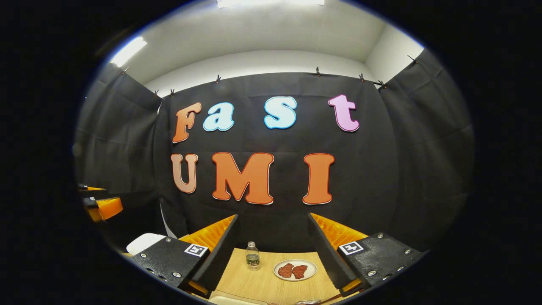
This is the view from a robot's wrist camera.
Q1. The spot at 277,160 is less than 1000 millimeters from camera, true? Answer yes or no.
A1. yes

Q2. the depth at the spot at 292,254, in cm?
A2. 57.9

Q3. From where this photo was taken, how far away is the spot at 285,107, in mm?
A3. 754

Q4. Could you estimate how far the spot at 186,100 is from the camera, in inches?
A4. 33.2

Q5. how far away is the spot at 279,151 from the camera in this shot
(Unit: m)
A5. 0.711

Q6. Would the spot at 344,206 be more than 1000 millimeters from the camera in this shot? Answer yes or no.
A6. no

